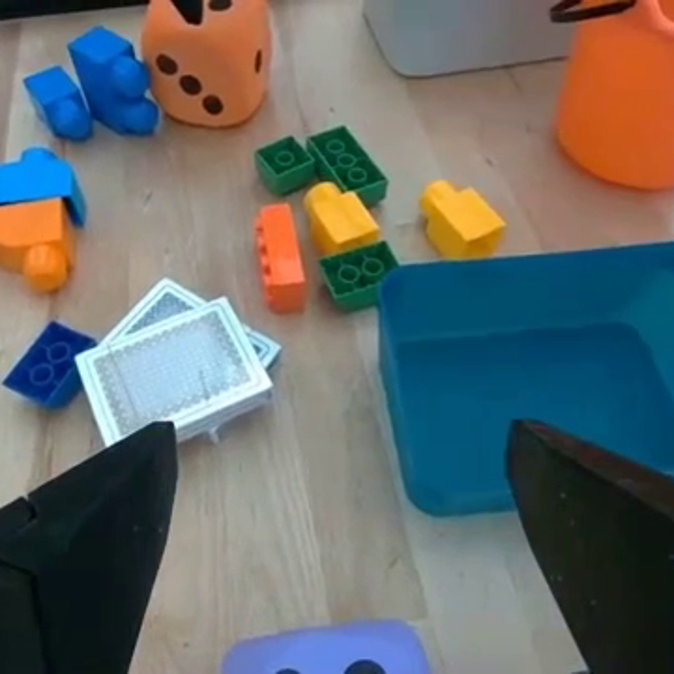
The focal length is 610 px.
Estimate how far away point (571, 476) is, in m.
0.084
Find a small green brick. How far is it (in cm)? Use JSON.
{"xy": [285, 161], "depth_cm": 43.3}
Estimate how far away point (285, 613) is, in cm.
29.6
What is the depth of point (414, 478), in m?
0.302
